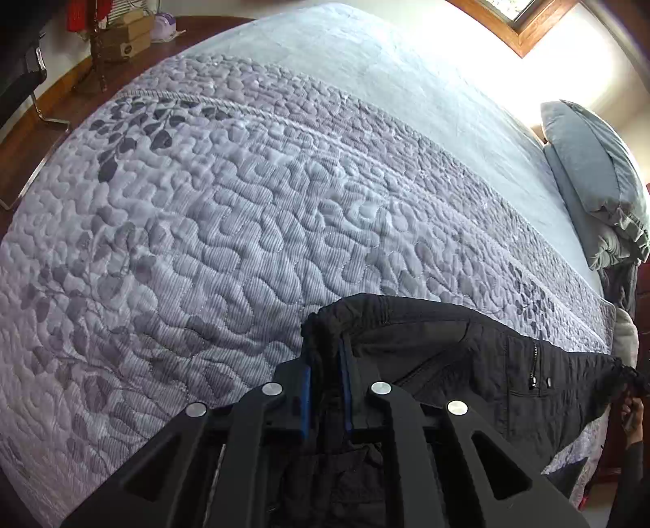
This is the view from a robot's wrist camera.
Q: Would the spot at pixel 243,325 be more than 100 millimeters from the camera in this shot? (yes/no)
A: Yes
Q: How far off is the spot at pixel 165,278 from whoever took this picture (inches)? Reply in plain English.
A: From where the picture was taken, the spot at pixel 165,278 is about 5.7 inches away.
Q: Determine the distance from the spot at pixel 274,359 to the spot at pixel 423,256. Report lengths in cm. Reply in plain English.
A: The vector from the spot at pixel 274,359 to the spot at pixel 423,256 has a length of 16.5 centimeters.
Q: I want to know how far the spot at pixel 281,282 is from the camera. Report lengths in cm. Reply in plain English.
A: The spot at pixel 281,282 lies at roughly 17.4 centimeters from the camera.
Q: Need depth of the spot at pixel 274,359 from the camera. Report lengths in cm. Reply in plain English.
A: In camera coordinates, the spot at pixel 274,359 has a depth of 15.4 centimeters.
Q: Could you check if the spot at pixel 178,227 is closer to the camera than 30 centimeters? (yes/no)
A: Yes
